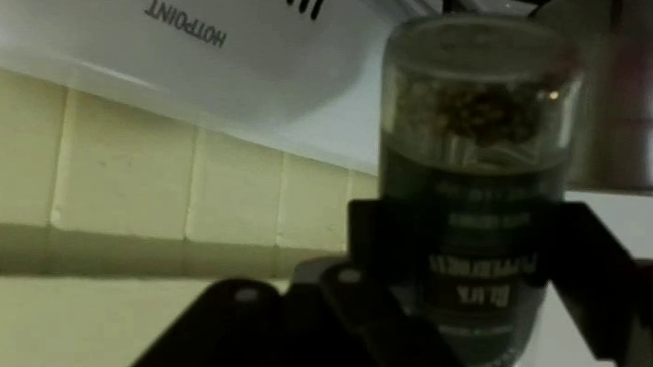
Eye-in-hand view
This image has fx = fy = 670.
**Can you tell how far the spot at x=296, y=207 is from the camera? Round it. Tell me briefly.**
Maybe 45 cm.

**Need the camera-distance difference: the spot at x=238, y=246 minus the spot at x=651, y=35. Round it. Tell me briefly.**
That's about 13 cm.

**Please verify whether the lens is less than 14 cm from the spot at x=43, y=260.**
No

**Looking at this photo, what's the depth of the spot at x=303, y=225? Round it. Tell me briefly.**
The depth is 45 cm.

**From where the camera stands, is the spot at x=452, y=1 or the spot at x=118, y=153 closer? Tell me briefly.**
The spot at x=118, y=153 is the nearer one.

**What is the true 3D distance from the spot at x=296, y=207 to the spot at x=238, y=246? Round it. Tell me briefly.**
My estimate is 6 cm.

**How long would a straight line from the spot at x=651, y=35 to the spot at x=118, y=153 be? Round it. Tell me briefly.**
I'd say 25 cm.

